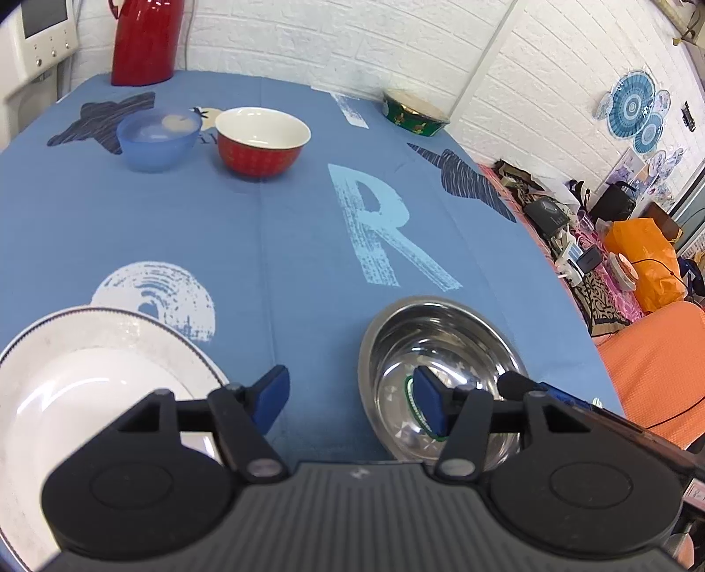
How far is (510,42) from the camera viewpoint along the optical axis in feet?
1.996

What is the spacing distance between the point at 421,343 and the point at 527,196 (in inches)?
34.59

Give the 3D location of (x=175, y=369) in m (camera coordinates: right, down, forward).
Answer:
(-0.108, 0.044, 0.163)

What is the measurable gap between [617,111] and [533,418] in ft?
4.443

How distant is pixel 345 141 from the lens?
489mm

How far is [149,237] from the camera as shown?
0.795ft

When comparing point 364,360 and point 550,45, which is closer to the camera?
point 364,360

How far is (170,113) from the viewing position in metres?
0.308

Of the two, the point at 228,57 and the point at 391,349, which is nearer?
the point at 391,349

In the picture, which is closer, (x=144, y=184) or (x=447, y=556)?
(x=447, y=556)

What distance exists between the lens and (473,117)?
2.630 feet

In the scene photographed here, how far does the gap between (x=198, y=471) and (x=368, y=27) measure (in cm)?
80.6

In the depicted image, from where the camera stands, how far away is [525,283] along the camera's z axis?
1.387ft

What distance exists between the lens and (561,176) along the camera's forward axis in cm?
104.6

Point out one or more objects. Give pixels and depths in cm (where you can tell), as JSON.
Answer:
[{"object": "cloth", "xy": [287, 229], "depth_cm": 31.1}, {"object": "white plate", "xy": [88, 387], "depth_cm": 14.1}, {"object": "red bowl", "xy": [262, 143]}, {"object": "blue bowl", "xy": [157, 139]}]

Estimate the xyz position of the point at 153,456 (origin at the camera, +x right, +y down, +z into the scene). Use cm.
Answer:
(-4.6, 3.6, 5.4)

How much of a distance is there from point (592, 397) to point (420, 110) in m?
0.631

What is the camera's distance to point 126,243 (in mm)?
228
